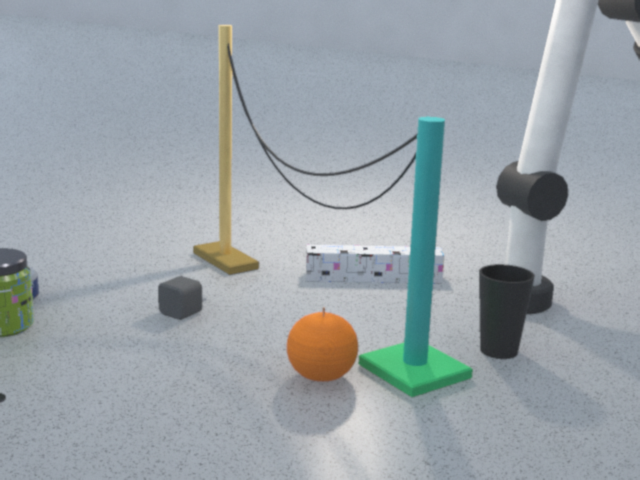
<question>Checking: how far is the plug located at (180, 297) from my camera right now?
[A] 1.19 m [B] 2.24 m</question>
<answer>[A]</answer>
<question>From where this photo was taken, how far away is the box located at (363, 264)?
[A] 0.64 m [B] 0.30 m [C] 1.35 m [D] 2.85 m</question>
<answer>[C]</answer>
<question>Give the depth of the cup located at (503, 308) relative to the camera.
[A] 1.10 m [B] 1.64 m [C] 2.47 m</question>
<answer>[A]</answer>
<question>Say the depth of the point at (285, 59).
[A] 3.85 m [B] 6.63 m [C] 11.43 m</question>
<answer>[A]</answer>
<question>Tell me: the point at (422, 134) or the point at (329, 122), which is nearer the camera?
[A] the point at (329, 122) [B] the point at (422, 134)</question>
<answer>[B]</answer>
